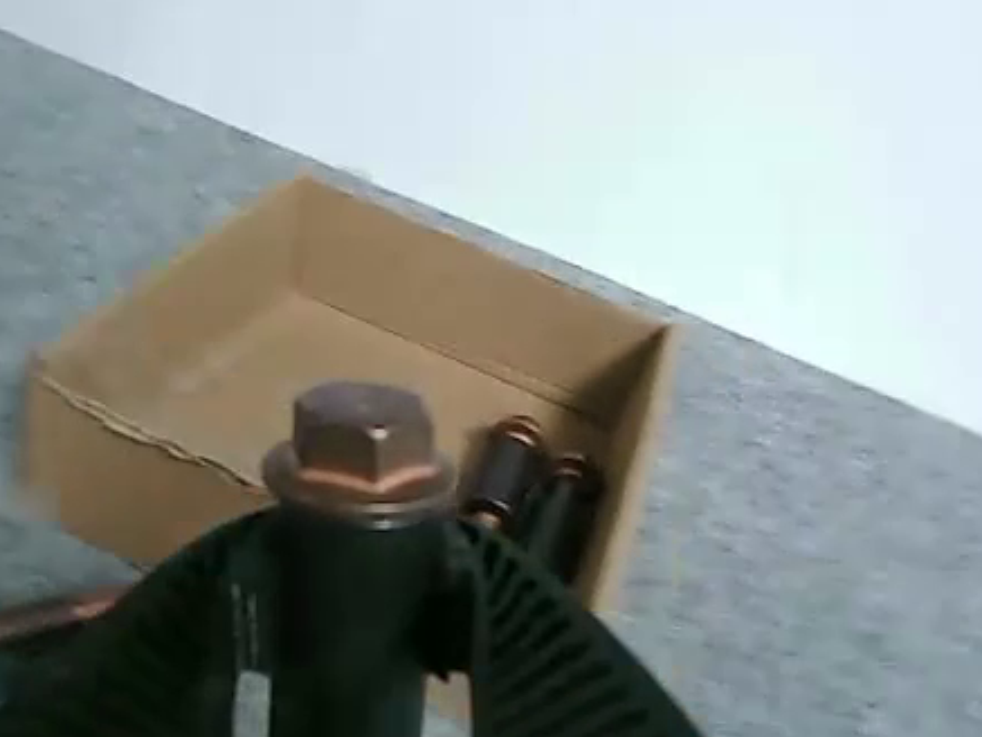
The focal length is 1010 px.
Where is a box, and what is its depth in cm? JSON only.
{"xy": [156, 407], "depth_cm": 31.6}
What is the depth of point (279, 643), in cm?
11.6
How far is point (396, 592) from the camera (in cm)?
11.2
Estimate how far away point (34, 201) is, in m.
0.406
